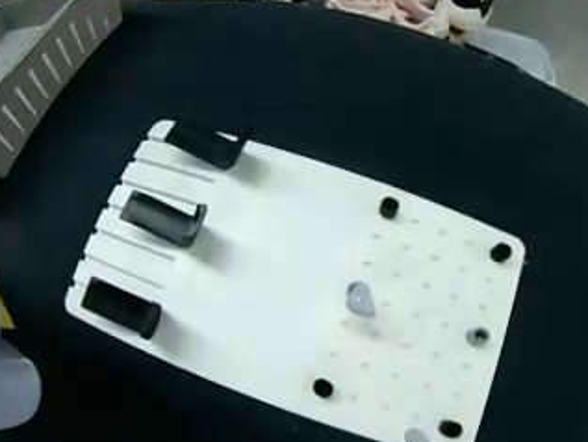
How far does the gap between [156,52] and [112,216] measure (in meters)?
0.18

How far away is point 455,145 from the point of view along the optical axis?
0.28 meters

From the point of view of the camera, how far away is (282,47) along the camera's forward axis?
1.116 ft

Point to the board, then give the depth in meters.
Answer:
(256, 260), 0.249 meters

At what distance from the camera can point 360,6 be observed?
620mm

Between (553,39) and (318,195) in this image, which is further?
(553,39)

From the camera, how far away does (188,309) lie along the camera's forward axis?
241mm

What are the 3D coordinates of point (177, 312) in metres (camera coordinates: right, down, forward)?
(-0.077, 0.054, 0.241)

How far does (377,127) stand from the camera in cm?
29.3

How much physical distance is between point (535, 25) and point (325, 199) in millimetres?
1898

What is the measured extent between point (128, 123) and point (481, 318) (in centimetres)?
32.3

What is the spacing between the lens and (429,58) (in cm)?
32.6

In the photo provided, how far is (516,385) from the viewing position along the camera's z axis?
0.21m

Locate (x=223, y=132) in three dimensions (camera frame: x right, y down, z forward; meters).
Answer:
(-0.058, -0.070, 0.302)

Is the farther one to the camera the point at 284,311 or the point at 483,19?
the point at 483,19

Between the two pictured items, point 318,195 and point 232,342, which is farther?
point 318,195

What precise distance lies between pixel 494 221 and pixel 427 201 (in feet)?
0.17

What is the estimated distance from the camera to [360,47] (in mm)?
334
